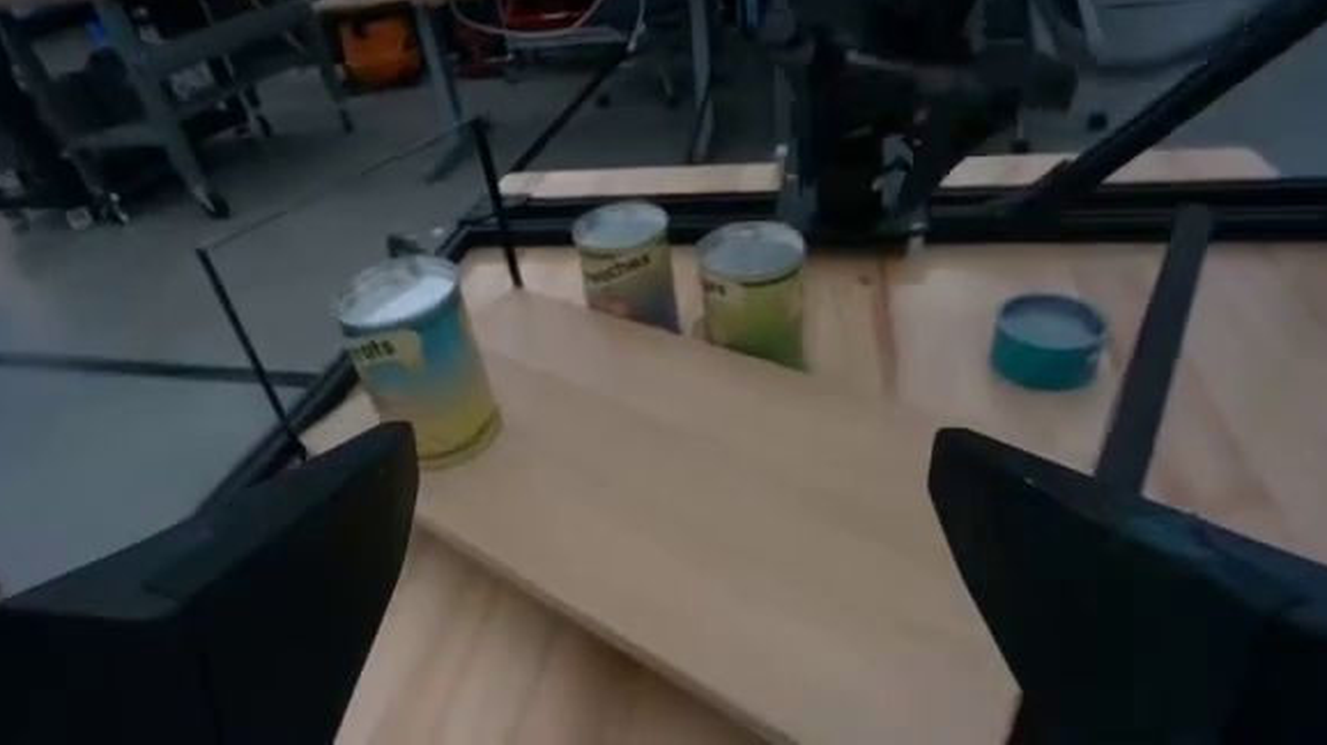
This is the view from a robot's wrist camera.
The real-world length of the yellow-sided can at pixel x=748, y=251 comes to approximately 85 mm.
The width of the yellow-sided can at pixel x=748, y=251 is 60 mm.
